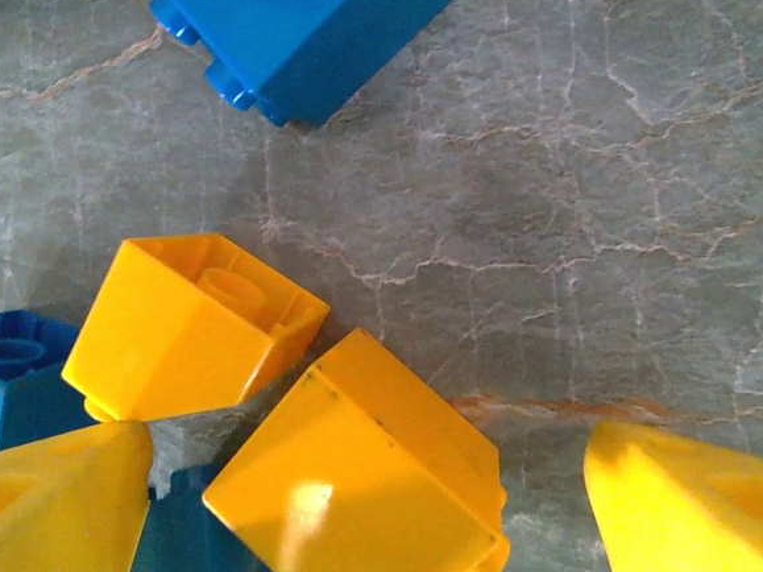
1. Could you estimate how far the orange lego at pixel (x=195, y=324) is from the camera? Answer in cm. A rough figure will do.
8cm.
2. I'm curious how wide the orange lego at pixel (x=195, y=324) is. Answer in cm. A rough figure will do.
3cm.
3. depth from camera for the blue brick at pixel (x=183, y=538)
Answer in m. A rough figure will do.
0.10m.
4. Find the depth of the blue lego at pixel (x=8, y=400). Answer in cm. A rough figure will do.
10cm.
